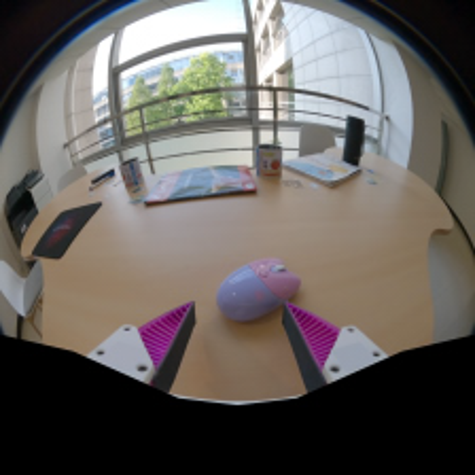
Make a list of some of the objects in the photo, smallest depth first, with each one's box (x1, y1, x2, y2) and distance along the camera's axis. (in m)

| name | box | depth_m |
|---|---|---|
| purple and pink computer mouse | [216, 259, 301, 322] | 0.185 |
| printed tin can | [257, 144, 282, 176] | 0.444 |
| book | [144, 165, 257, 206] | 0.473 |
| printed tin can | [121, 157, 146, 197] | 0.498 |
| book | [282, 153, 360, 187] | 0.508 |
| black cylindrical speaker | [344, 117, 365, 165] | 0.513 |
| white chair | [299, 123, 335, 157] | 1.210 |

